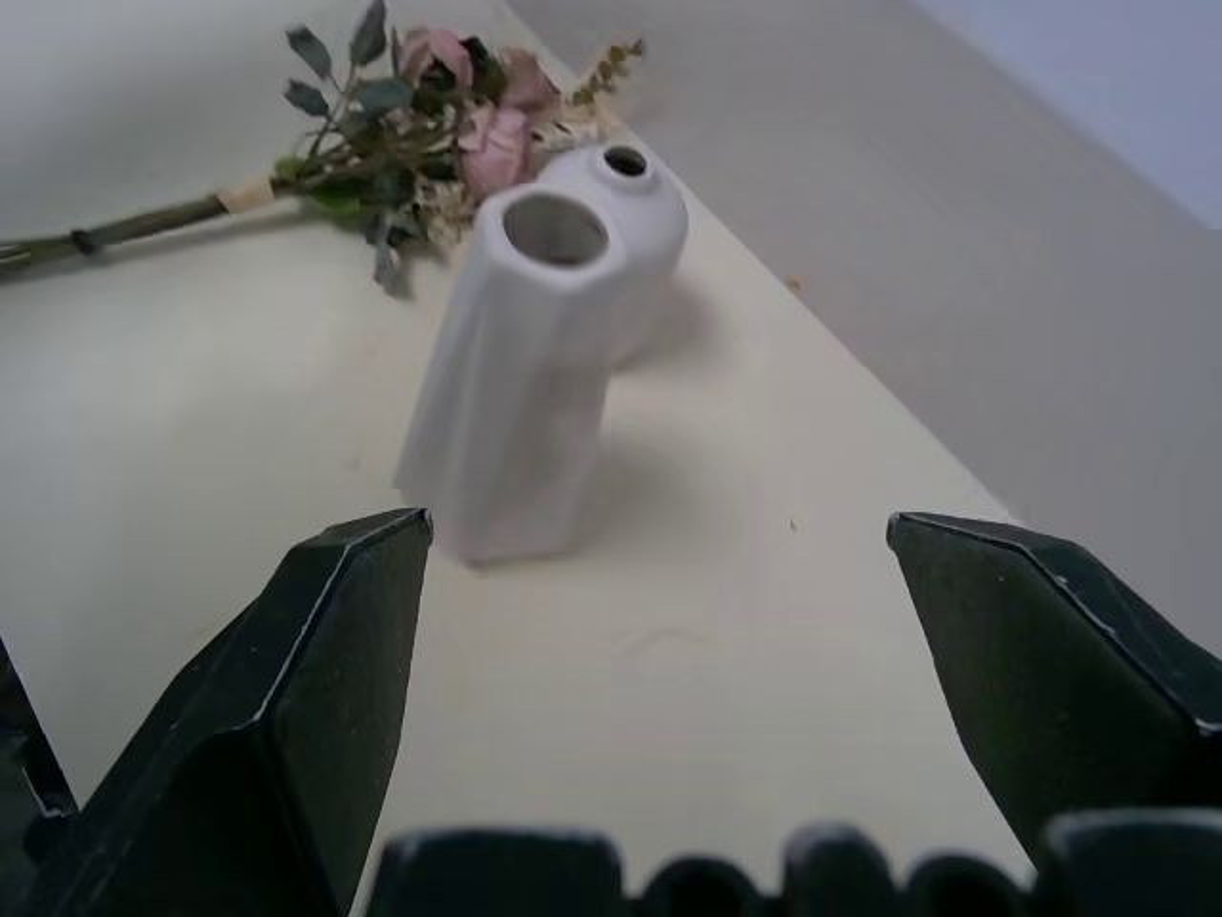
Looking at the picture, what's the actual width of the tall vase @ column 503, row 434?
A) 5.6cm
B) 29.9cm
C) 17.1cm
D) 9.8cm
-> A
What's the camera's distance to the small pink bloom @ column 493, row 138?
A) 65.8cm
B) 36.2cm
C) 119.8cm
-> B
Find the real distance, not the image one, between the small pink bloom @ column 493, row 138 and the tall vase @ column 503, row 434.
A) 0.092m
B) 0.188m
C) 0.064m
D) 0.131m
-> B
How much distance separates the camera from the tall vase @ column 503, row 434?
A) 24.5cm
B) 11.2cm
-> A
